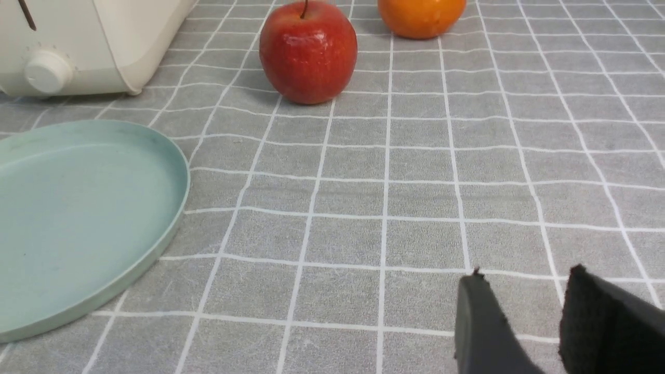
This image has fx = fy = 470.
[request] Is the point at (552,162) nearer the camera than the point at (60,293) is? Answer yes or no.
[reply] no
[request] Measure the straight-line distance from the point at (107,317) to the point at (552,162). Answer in inches. Tell me briefly.
[reply] That's roughly 11.8 in.
[request] Quick one: how much further out is the point at (61,135) than the point at (107,317)? Answer in inches. Tell me briefly.
[reply] 4.2 in farther.
[request] Say the depth of the point at (554,236). Answer in inches. Tell me briefly.
[reply] It's 11.2 in away.
[request] In three-dimensional space, how far apart are the point at (125,108) and the point at (228,122)? Answer in inches. Tell me briefly.
[reply] I'd say 3.9 in.
[request] How far from the camera would you say the point at (125,108) is? Answer in inches. Tell me briefly.
[reply] Close to 16.1 in.
[request] Please give distance of the point at (61,135) from the point at (60,293). Answer in inches. Tell me briefly.
[reply] Approximately 6.0 in.
